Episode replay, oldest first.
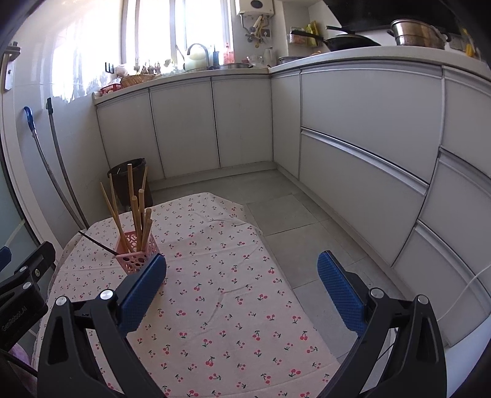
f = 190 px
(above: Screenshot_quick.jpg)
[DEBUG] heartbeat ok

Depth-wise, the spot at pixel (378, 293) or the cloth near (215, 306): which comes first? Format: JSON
{"value": "spot at pixel (378, 293)"}
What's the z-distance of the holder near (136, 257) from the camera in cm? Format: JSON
{"value_cm": 29.0}
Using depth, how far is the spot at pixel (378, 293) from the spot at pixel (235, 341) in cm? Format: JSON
{"value_cm": 26.2}
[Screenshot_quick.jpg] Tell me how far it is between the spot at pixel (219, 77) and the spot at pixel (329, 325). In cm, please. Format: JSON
{"value_cm": 136.8}
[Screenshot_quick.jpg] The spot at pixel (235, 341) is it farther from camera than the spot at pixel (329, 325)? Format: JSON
{"value": false}
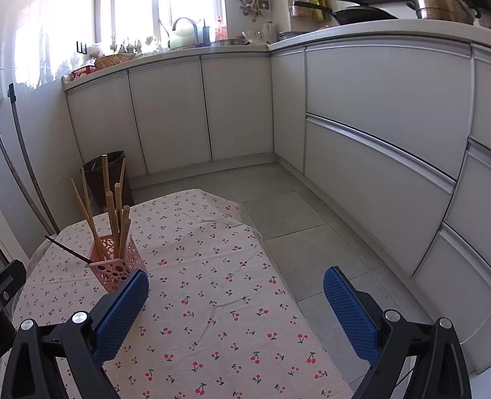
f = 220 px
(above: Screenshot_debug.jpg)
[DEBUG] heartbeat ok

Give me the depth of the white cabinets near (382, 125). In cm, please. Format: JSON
{"value_cm": 53.2}
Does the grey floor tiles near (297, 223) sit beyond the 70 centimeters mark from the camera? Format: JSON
{"value": true}
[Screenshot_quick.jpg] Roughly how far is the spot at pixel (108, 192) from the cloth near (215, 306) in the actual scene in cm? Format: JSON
{"value_cm": 114.8}
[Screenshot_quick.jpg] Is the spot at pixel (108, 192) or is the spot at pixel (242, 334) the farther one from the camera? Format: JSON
{"value": "spot at pixel (108, 192)"}
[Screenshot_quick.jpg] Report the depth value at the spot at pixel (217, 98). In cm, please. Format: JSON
{"value_cm": 108.1}
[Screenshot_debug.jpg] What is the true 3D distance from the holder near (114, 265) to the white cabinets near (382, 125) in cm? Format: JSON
{"value_cm": 73.1}
